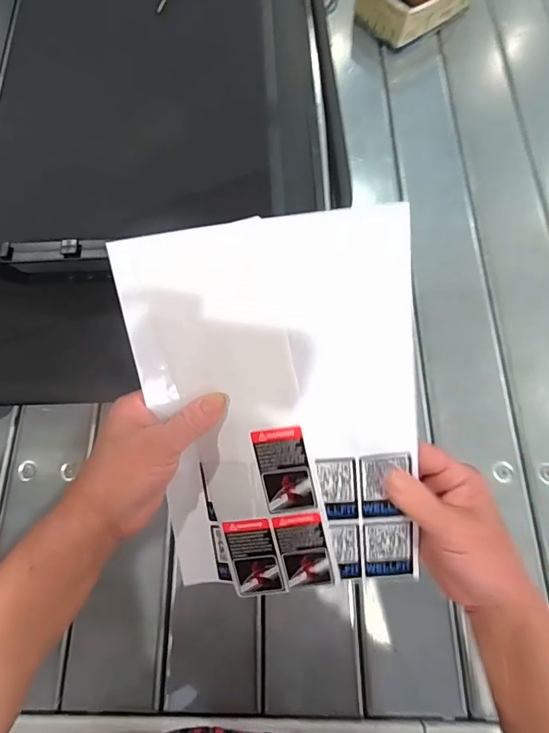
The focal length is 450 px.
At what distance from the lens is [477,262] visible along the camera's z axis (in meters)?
0.630

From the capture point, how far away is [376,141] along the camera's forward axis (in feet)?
2.345

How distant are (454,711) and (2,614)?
426 millimetres

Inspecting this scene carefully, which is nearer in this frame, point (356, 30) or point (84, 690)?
point (84, 690)

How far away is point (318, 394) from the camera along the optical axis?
0.972 ft

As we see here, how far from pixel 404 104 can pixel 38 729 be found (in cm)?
93.8

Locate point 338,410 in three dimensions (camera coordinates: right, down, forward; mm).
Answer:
(41, 28, 300)

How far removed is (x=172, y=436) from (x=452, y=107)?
2.400 feet

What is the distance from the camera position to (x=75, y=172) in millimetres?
637

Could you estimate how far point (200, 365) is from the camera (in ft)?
0.954

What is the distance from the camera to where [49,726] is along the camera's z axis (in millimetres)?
456

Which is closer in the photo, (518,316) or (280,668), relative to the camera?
(280,668)

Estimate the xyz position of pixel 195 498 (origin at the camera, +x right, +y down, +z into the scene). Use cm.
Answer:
(-5.8, 9.5, 33.3)

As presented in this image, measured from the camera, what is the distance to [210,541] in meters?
0.343

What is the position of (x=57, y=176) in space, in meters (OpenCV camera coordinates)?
(-0.307, -0.269, 0.616)

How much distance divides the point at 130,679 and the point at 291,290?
43.8cm

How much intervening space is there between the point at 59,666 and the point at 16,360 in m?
0.344

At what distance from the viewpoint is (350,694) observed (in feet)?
1.548

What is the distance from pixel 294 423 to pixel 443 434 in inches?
12.37

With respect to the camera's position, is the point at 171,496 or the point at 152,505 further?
the point at 171,496

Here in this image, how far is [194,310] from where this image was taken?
10.92 inches

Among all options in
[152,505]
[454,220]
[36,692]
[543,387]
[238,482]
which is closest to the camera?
[152,505]

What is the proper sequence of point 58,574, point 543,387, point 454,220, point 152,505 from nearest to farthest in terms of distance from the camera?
1. point 58,574
2. point 152,505
3. point 543,387
4. point 454,220
